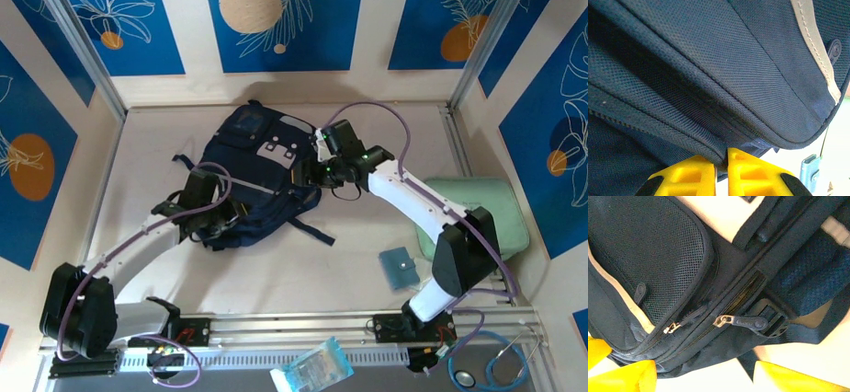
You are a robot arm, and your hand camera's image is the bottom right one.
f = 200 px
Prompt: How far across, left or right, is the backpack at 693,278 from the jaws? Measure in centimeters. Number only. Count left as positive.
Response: 1.0

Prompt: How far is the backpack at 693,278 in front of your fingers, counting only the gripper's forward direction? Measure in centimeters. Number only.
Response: 8.9

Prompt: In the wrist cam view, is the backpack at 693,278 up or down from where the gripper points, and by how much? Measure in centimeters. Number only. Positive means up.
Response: 1.2

